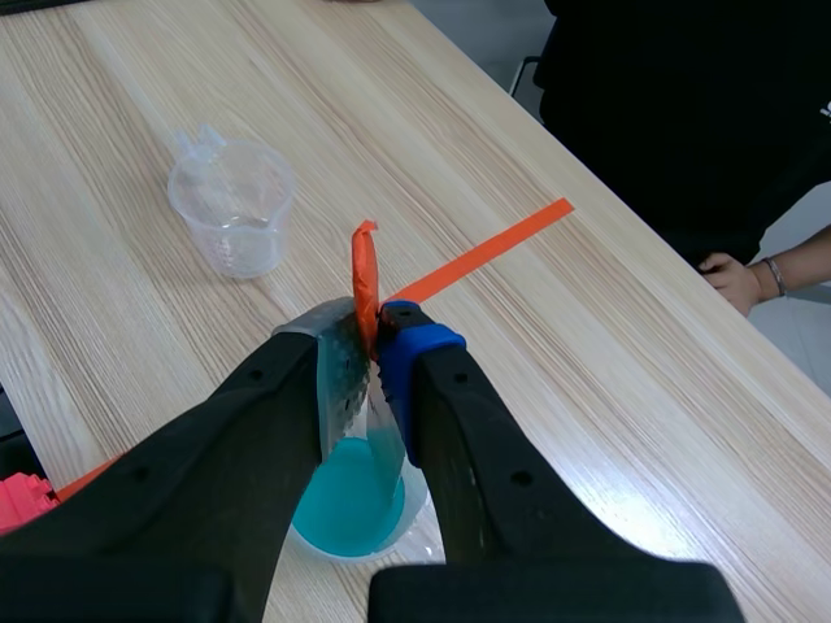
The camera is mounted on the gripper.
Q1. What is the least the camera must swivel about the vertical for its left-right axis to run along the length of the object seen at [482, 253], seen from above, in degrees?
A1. 37

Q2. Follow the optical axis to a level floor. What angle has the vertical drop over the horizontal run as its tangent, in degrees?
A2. 61

